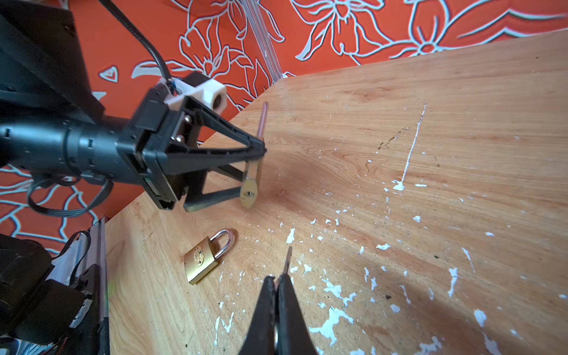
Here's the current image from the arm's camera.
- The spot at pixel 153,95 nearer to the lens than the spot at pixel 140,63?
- Yes
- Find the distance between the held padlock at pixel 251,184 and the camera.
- 17 cm
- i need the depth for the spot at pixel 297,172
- 33 cm
